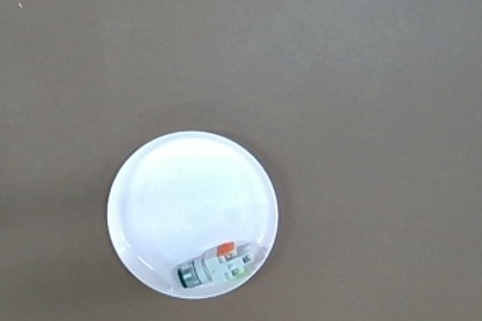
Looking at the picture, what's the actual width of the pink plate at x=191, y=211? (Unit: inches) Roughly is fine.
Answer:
Best guess: 7 in.
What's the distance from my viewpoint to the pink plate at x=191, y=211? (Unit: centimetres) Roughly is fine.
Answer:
Close to 64 cm.
